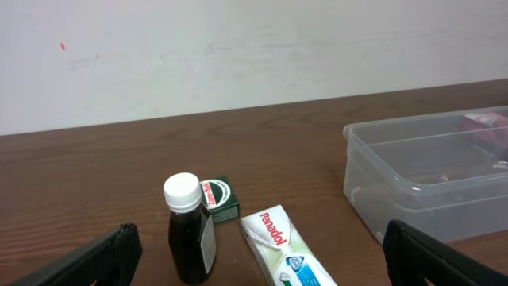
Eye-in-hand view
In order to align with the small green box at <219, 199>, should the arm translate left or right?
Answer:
Left.
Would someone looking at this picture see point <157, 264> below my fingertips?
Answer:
Yes.
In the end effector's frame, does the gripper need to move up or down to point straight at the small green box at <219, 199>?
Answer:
Down.
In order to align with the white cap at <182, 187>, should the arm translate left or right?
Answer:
Left.
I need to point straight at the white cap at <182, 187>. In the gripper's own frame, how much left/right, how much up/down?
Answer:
2.3 inches to the left and 2.0 inches down.
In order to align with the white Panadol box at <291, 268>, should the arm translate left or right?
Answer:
Right.
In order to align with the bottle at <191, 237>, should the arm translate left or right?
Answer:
Left.
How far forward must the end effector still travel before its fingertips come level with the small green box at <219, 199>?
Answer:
7.3 inches.
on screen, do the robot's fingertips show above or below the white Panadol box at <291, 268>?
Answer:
Above.
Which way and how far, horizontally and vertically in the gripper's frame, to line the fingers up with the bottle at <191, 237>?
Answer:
2.1 inches to the left and 3.8 inches down.
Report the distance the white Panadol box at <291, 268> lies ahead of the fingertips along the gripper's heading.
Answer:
3.4 inches.
